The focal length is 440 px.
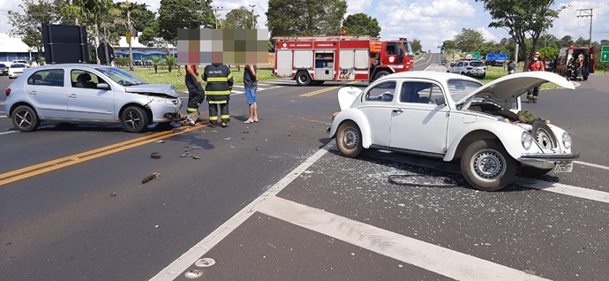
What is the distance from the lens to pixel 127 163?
7211mm

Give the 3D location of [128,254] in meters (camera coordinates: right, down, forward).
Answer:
(-1.57, 1.02, 3.93)

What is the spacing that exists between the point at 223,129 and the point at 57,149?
360cm

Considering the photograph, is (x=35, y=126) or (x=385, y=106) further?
(x=35, y=126)

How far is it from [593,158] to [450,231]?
16.1 feet

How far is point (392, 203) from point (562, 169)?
2327 millimetres

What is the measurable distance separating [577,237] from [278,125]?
7.84m

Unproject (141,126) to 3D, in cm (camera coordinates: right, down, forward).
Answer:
(-359, -30, 973)

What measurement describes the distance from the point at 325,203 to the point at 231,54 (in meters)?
5.46

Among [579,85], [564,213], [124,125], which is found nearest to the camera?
[564,213]

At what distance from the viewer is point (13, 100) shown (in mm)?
10141

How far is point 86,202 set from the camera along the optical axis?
5.29m

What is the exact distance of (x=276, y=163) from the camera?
292 inches

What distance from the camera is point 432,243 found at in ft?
13.9

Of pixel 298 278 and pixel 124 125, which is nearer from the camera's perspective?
pixel 298 278

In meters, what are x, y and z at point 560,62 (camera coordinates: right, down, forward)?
(21.65, -6.62, 37.38)

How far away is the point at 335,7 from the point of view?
187 ft

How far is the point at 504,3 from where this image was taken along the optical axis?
27.3 metres

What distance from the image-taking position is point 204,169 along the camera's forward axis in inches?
273

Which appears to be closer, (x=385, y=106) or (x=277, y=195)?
(x=277, y=195)

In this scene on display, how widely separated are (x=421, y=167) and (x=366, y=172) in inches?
39.1

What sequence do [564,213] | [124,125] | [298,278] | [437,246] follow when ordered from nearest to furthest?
1. [298,278]
2. [437,246]
3. [564,213]
4. [124,125]

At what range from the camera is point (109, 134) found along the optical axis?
384 inches
